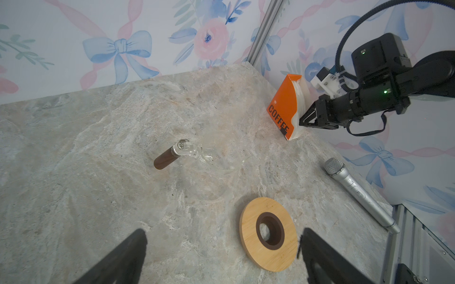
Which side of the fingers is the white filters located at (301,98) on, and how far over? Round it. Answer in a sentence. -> The left/right gap between the gripper fingers and the white filters located at (301,98) measures 9 inches right.
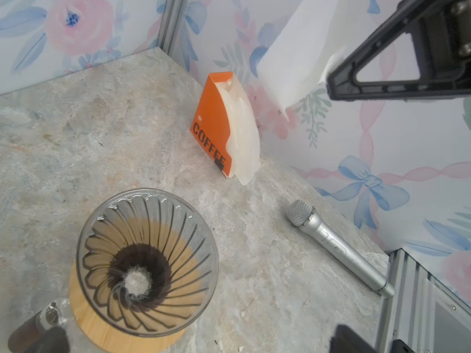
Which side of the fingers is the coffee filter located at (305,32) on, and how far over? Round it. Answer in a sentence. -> The left/right gap between the gripper fingers and the coffee filter located at (305,32) measures 3 inches right.
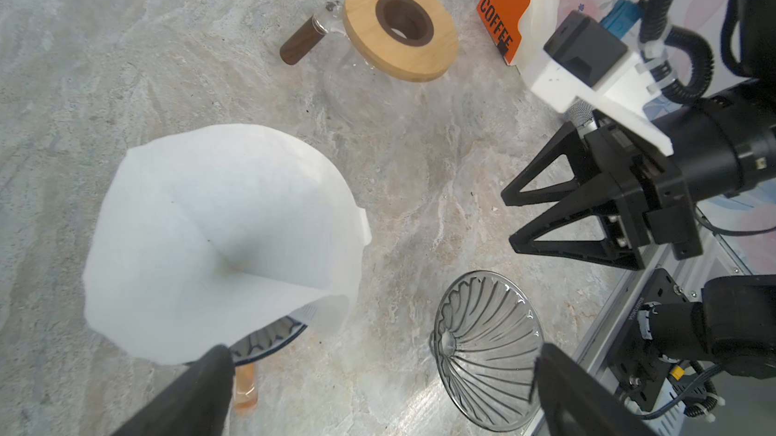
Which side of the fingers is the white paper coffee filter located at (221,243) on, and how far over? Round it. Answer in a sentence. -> The left/right gap between the gripper fingers and the white paper coffee filter located at (221,243) measures 4 inches left.
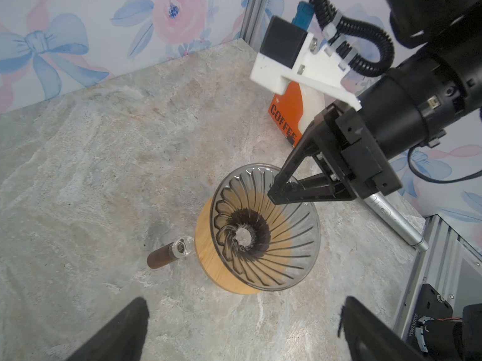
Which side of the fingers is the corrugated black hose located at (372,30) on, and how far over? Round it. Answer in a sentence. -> The left/right gap between the gripper fingers and the corrugated black hose located at (372,30) measures 4 inches right.
